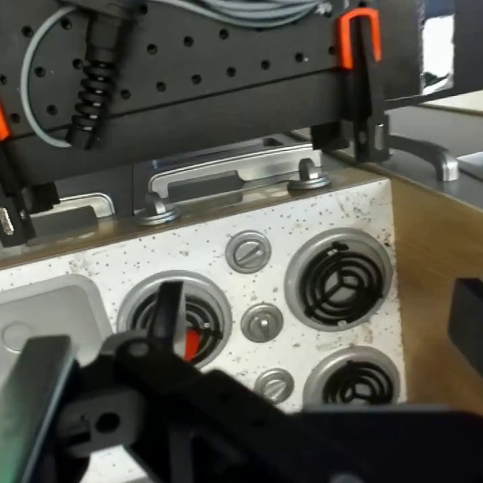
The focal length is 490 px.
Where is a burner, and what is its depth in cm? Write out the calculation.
Location: (340, 267)
Opposite edges: (299, 319), (376, 241)
Size in the image = sqrt((376 - 299)**2 + (319 - 241)**2) = 110 px
Real size ~ 12.7 cm
Depth = focal length * real size / size in the image = 490 * 12.7 / 110 = 56.6 cm
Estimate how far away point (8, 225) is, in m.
0.352
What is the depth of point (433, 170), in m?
0.547
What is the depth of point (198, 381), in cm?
9.7
